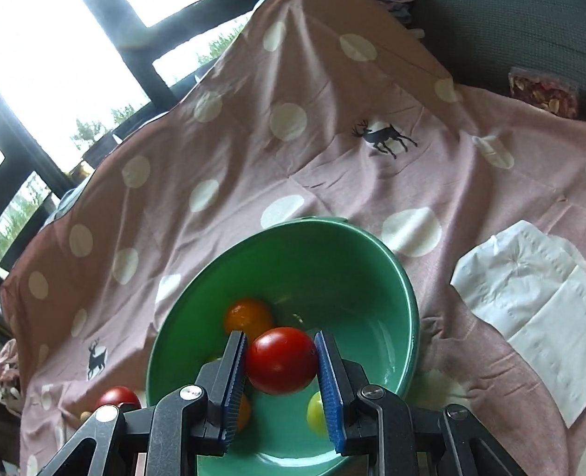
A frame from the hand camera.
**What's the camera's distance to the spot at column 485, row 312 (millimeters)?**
About 179 mm.

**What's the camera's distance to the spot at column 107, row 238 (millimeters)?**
About 503 mm.

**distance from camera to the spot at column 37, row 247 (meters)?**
About 0.478 m.

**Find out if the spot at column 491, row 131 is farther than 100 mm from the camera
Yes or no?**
Yes.

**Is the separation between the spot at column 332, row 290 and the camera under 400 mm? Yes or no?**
Yes.

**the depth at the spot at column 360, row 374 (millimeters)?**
About 86 mm.

